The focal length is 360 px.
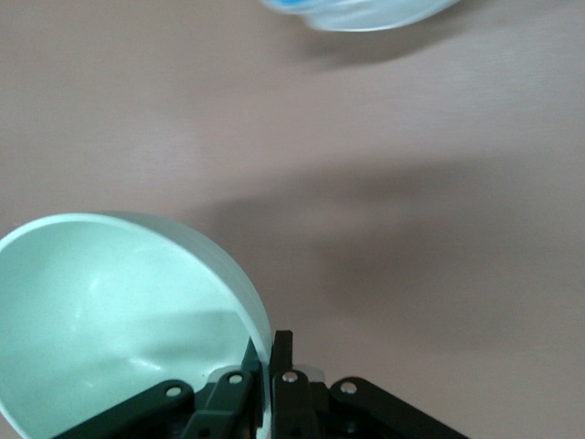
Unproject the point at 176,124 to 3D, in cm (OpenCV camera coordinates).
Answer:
(-9.8, -8.0, 29.2)

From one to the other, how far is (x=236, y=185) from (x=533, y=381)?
0.840ft

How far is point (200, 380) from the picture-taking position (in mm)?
184

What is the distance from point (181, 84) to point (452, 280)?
0.252 meters

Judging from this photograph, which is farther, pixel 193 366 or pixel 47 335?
pixel 193 366

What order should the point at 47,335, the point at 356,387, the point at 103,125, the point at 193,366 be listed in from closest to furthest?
the point at 356,387 → the point at 47,335 → the point at 193,366 → the point at 103,125

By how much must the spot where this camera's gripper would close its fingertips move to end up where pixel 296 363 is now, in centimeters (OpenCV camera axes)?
(1.2, 6.2, 13.9)

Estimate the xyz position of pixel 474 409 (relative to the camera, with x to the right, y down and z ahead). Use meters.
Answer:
(0.132, 0.138, 0.257)

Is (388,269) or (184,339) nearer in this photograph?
(184,339)

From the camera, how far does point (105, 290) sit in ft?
0.570

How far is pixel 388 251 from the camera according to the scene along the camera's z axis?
0.254 m

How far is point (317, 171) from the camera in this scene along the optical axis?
0.259 metres

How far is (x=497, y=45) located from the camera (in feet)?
0.668

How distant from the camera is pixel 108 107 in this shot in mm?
313

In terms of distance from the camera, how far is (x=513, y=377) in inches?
9.57

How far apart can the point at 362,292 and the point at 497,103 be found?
154 millimetres

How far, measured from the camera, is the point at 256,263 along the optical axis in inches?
11.66

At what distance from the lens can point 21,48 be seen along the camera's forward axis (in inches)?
13.08

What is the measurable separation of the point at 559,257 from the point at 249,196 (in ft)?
0.708

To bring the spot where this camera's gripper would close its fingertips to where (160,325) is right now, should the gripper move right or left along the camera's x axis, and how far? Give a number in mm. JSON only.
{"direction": "left", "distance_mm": 59}

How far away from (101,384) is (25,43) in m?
0.331

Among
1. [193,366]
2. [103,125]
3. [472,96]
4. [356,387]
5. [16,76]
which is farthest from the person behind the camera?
[16,76]

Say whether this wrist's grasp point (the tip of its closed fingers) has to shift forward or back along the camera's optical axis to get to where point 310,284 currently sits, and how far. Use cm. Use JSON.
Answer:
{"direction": "forward", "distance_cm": 11.8}

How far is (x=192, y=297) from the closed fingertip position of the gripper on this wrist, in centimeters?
4.8

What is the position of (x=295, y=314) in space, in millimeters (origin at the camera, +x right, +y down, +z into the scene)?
(1, 77, 293)

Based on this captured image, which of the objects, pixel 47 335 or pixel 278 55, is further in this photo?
pixel 278 55

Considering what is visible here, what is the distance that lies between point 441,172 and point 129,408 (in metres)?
0.211
